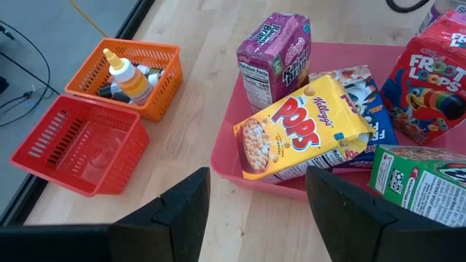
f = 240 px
<question>How much space is there between your fingertips and the purple box located at [274, 52]? Measure in millimetres.</question>
<answer>Approximately 142 millimetres.</answer>
<question>Which of the yellow box located at [309, 131] and the red box located at [423, 89] is closer to the fingertips?</question>
<answer>the yellow box</answer>
<question>You're looking through the wrist camera. How would you move to aim straight at the pink tray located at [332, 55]? Measure in millimetres.</question>
<answer>Correction is 109 millimetres to the right and 47 millimetres up.</answer>
<question>Tell me whether the jaws would still fall short of the pink tray once pushed 400 millimetres along their axis. True or false?</question>
<answer>False.</answer>
